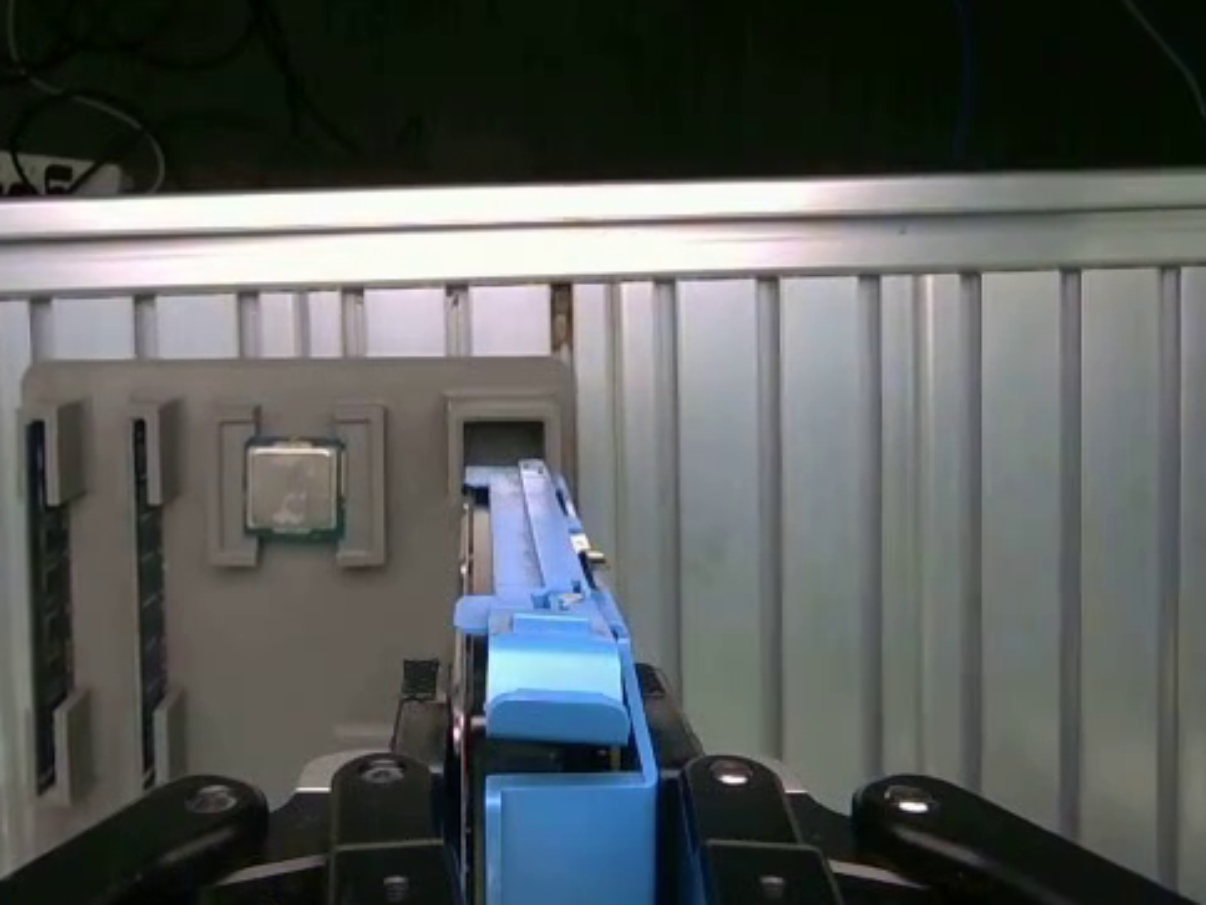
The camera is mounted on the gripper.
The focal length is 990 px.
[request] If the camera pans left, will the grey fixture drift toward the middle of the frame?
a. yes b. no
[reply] a
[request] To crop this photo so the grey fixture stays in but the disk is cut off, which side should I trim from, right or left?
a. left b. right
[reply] b
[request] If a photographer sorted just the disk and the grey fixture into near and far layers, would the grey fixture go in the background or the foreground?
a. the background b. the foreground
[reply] a
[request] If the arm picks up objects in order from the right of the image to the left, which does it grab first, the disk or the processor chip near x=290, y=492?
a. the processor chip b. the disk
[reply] b
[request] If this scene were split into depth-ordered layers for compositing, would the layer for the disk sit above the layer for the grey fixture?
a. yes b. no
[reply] a
